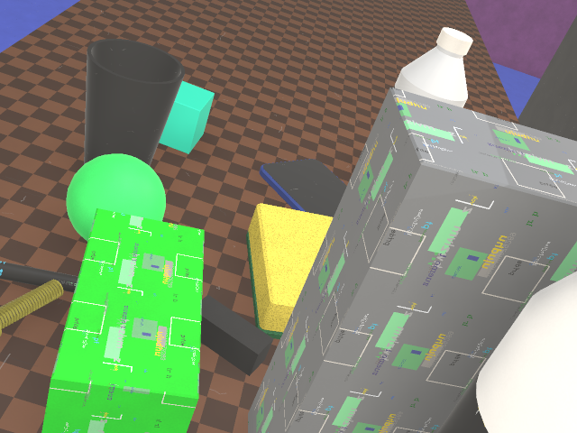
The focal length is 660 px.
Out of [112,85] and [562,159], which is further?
[112,85]

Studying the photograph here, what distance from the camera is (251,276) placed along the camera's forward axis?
0.49 meters

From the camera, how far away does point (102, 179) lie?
1.398 ft

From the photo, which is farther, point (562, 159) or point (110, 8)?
point (110, 8)

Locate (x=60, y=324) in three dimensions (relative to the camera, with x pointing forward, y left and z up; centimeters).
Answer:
(39.8, 13.7, -6.5)

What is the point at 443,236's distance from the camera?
0.24 meters

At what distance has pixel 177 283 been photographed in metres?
0.35

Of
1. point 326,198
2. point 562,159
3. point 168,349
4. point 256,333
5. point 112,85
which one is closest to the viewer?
point 562,159

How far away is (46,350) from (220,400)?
4.11 inches

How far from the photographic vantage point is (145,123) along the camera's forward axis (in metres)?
0.50

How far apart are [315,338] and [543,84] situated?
1.53 metres

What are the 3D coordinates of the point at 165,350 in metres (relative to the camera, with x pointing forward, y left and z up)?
(0.310, 0.058, -0.063)

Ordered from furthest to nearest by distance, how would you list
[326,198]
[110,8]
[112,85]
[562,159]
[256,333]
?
[110,8] > [326,198] > [112,85] > [256,333] > [562,159]

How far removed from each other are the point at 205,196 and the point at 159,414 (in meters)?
0.28

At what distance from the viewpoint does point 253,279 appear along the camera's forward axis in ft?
1.57

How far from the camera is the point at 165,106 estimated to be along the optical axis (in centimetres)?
49.9

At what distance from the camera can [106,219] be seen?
37.4 centimetres

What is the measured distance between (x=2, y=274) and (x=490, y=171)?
12.09 inches

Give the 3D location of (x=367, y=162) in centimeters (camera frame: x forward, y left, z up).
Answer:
(27.8, -3.3, 2.3)

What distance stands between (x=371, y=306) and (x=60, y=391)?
0.14 m

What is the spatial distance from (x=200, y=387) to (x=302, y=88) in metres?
0.50

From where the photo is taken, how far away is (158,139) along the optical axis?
524 millimetres

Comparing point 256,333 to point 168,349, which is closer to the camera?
point 168,349
